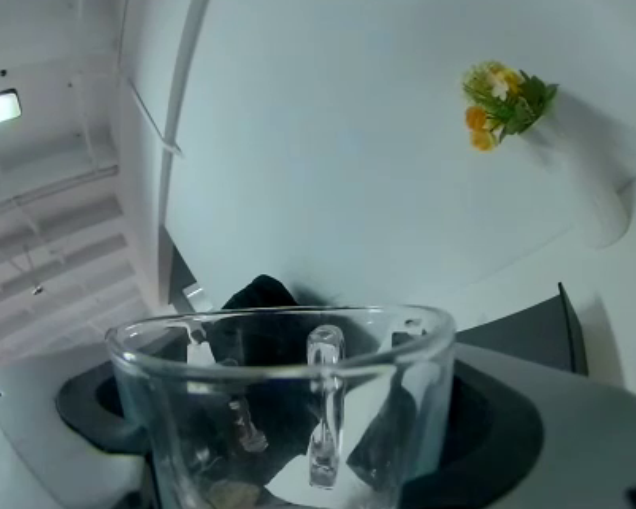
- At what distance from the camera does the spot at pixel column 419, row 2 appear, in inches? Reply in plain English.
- The depth of the spot at pixel column 419, row 2 is 12.5 in.
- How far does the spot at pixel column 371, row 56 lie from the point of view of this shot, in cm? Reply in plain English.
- The z-distance from the camera to the spot at pixel column 371, row 56 is 43.9 cm.
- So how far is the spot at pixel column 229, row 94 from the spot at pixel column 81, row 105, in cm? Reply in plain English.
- The distance from the spot at pixel column 229, row 94 to the spot at pixel column 81, row 105 is 201.9 cm.
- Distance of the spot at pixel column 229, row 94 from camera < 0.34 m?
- nope
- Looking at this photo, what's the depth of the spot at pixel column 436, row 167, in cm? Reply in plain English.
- The camera is separated from the spot at pixel column 436, row 167 by 49.5 cm.
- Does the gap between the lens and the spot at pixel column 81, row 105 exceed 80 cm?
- yep
